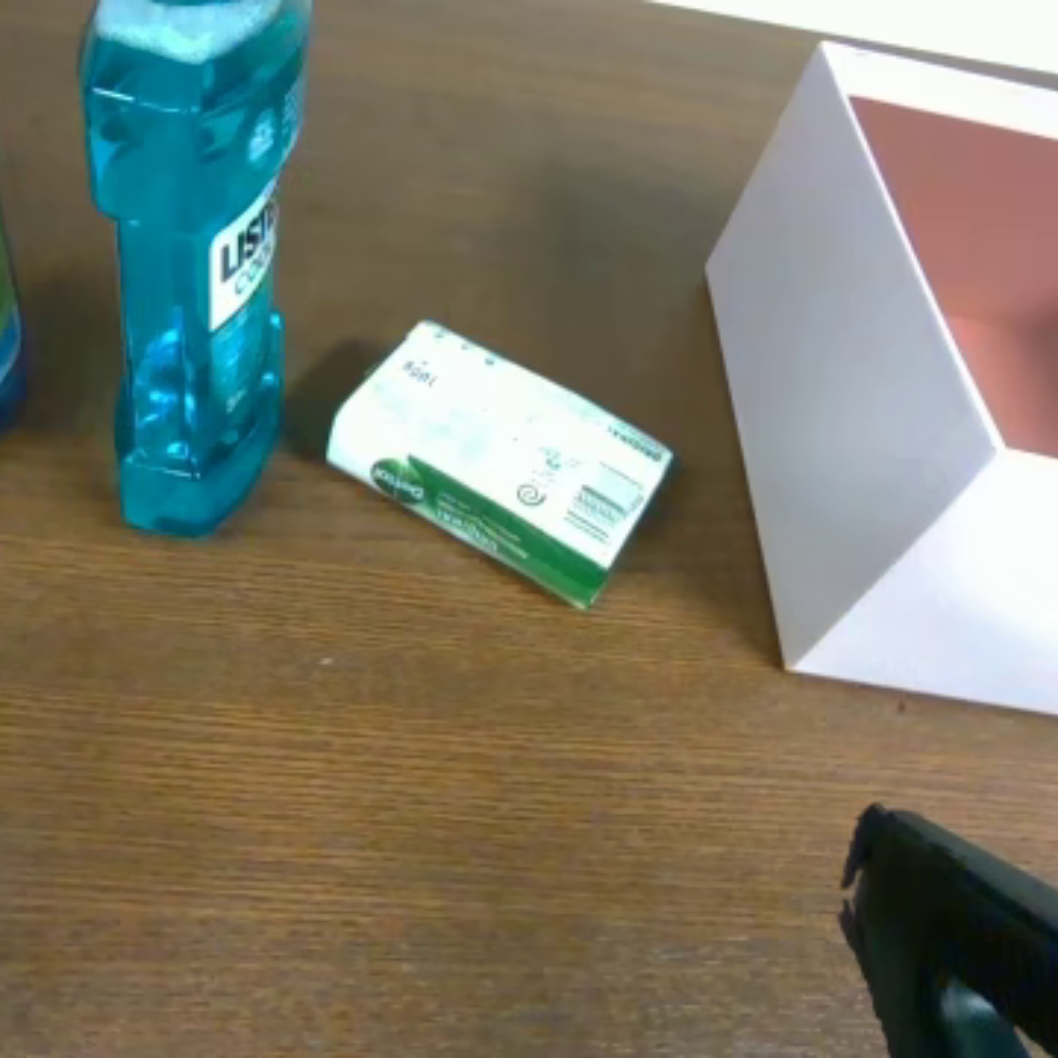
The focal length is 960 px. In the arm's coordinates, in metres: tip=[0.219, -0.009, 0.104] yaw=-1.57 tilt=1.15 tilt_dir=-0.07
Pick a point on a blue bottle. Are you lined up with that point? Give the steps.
Blue bottle: pixel (189, 60)
Where the gripper would land if lowered straight down: below the image
Offset right in the image ≈ -0.041 m
Offset up in the image ≈ 0.136 m
Image right, in the arm's axes = (cos(yaw), sin(yaw)) = (cos(-1.57), sin(-1.57)) = (0.001, -1.000)
Image up, in the arm's axes = (-sin(yaw), cos(yaw)) = (1.000, 0.001)
Move = offset right · image right + offset up · image up = -0.041 · (0.001, -1.000) + 0.136 · (1.000, 0.001) = (0.136, 0.041) m
New position = tip + move = (0.219, -0.009) + (0.136, 0.041) = (0.355, 0.032) m
Length of the move = √(0.136² + 0.041²) = 0.142 m
Lined up (within 0.02 m)? 0.142 ≥ 0.02, so no
